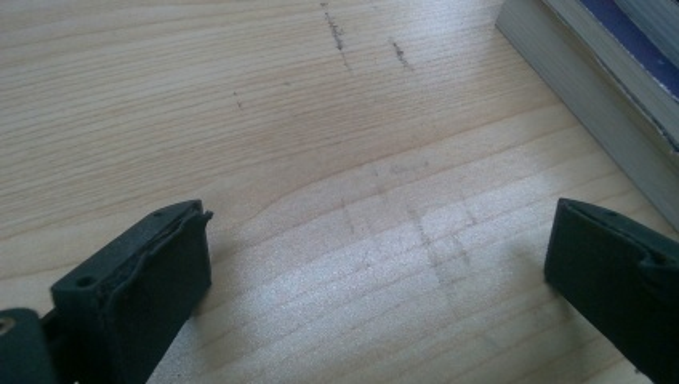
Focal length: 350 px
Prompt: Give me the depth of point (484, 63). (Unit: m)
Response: roughly 0.132 meters

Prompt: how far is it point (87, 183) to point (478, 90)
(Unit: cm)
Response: roughly 13.8 centimeters

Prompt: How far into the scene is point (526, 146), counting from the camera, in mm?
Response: roughly 116 millimeters

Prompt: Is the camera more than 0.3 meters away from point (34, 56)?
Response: no

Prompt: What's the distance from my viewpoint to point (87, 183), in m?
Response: roughly 0.112 meters

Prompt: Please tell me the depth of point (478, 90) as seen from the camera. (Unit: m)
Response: roughly 0.127 meters

